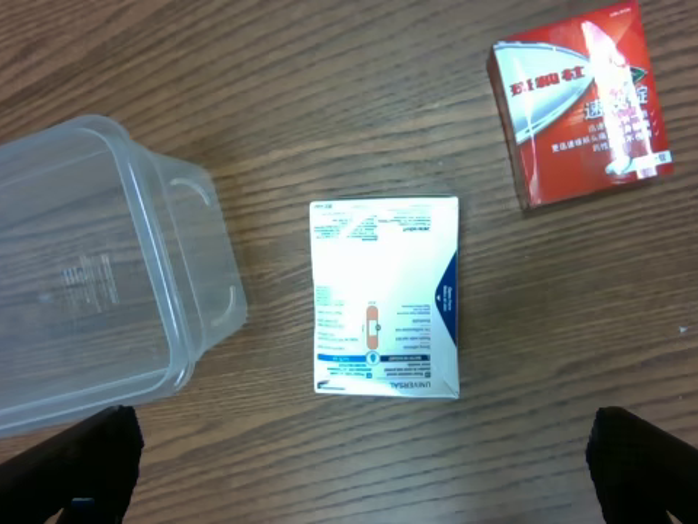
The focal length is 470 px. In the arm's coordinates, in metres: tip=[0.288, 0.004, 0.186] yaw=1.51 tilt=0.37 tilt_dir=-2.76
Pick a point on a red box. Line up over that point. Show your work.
Red box: pixel (570, 70)
Going straight down, the gripper lands at: (408, 297)
Gap right in the image ~ 0.079 m
Gap up in the image ~ 0.118 m
Image right, in the arm's axes = (cos(yaw), sin(yaw)) = (cos(1.51), sin(1.51)) = (0.061, 0.998)
Image up, in the arm's axes = (-sin(yaw), cos(yaw)) = (-0.998, 0.061)
Move = gap right * image right + gap up * image up = 0.079 * (0.061, 0.998) + 0.118 * (-0.998, 0.061) = (-0.113, 0.086) m
Goal = tip + move = (0.288, 0.004) + (-0.113, 0.086) = (0.175, 0.090) m
Distance to move = sqrt((-0.113)**2 + 0.086**2) = 0.142 m
Already lined up (within 0.02 m)? 0.142 >= 0.02, so no
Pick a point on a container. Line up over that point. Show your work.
Container: pixel (69, 286)
Going straight down, the gripper lands at: (408, 297)
Gap right in the image ~ -0.242 m
Gap up in the image ~ -0.007 m (measured in the arm's xy plane; from this camera angle, the point appears above the landing spot)
Image right, in the arm's axes = (cos(yaw), sin(yaw)) = (cos(1.51), sin(1.51)) = (0.061, 0.998)
Image up, in the arm's axes = (-sin(yaw), cos(yaw)) = (-0.998, 0.061)
Move = gap right * image right + gap up * image up = -0.242 * (0.061, 0.998) + (-0.007) * (-0.998, 0.061) = (-0.008, -0.242) m
Goal = tip + move = (0.288, 0.004) + (-0.008, -0.242) = (0.280, -0.238) m
Distance to move = sqrt((-0.008)**2 + (-0.242)**2) = 0.242 m
Already lined up (within 0.02 m)? 0.242 >= 0.02, so no
